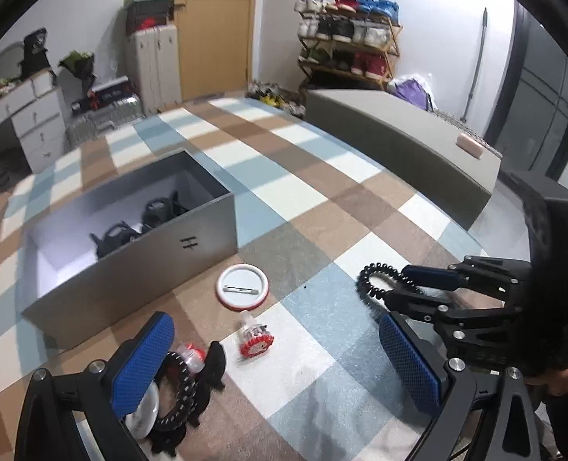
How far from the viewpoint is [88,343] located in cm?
13.0

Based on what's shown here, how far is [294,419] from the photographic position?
12.0 centimetres

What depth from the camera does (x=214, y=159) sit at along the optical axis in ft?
1.050

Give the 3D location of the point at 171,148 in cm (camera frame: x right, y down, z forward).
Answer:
(-17.6, -13.4, 34.2)

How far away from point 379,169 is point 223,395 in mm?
350

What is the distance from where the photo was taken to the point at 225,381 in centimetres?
13.4

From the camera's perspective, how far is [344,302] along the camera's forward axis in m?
0.185

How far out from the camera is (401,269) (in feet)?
0.700

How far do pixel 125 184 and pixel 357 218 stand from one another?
239mm

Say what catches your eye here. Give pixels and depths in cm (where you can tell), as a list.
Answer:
- open grey box [118,261]: 12.6 cm
- shoe rack [349,48]: 117.9 cm
- small red-and-clear ring [256,341]
- white badge [145,406]: 9.9 cm

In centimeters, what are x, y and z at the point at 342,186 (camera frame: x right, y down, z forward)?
(7.4, -5.6, 29.7)

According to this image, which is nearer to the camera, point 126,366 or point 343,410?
point 126,366

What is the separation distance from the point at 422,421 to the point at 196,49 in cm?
243.3

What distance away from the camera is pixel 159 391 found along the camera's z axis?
0.395ft

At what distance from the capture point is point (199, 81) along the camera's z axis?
5.998ft

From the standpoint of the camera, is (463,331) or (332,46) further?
(332,46)

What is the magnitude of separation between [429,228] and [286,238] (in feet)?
0.592
